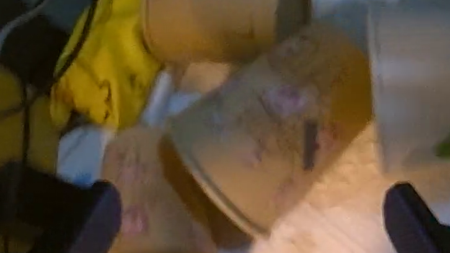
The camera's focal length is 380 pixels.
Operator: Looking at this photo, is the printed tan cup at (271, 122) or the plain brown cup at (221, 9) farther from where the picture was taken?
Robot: The plain brown cup.
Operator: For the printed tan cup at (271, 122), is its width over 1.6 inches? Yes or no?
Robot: Yes.
